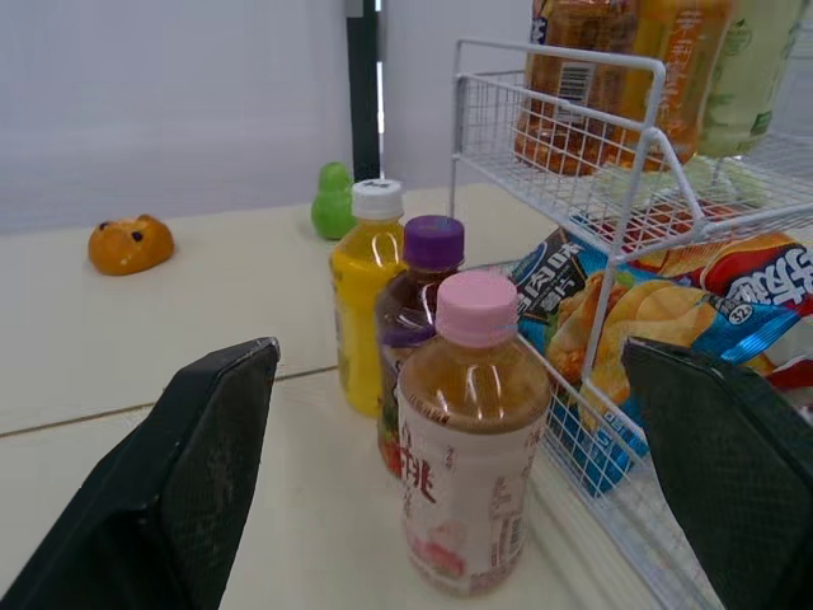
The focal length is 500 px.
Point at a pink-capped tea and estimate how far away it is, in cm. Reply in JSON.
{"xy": [470, 432], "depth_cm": 18.3}
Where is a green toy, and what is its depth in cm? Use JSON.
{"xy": [332, 200], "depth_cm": 57.9}
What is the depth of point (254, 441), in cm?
8.5
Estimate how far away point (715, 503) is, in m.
0.07
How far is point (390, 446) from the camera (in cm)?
28.7
